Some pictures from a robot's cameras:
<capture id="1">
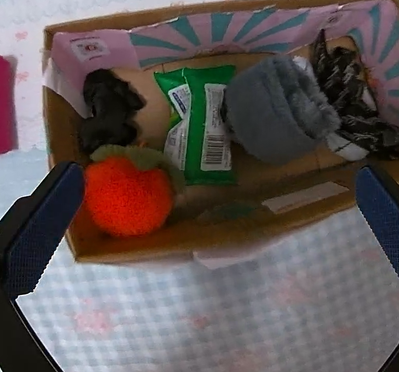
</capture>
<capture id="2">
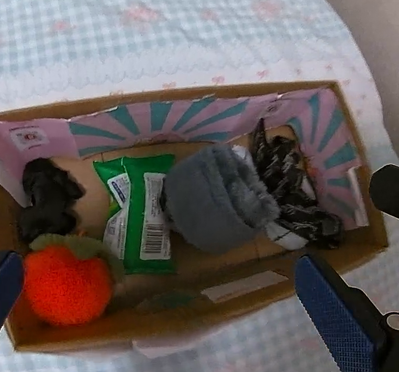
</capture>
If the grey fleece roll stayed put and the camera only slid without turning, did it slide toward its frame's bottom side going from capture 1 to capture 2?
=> No.
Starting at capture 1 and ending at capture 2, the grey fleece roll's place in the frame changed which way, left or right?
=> Left.
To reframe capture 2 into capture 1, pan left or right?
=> Left.
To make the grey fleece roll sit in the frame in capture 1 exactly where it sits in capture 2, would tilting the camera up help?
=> Yes.
